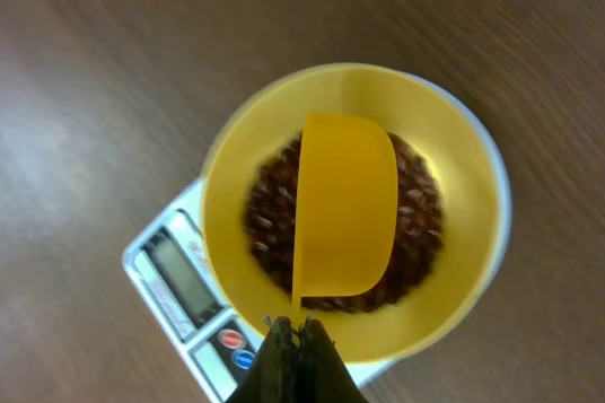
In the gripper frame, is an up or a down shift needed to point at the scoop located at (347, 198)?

up

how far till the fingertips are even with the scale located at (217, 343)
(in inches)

about 3.7 inches

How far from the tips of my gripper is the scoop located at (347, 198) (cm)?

about 3.9 centimeters

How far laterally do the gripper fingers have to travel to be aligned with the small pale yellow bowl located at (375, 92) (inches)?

1.2 inches right

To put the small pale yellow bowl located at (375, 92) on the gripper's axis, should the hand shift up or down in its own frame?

up

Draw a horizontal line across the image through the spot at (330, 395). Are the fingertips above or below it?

above

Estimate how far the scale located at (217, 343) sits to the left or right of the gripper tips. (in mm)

52 millimeters left

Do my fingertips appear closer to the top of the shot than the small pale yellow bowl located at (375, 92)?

no

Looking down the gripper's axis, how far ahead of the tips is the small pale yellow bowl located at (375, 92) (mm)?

about 91 millimeters

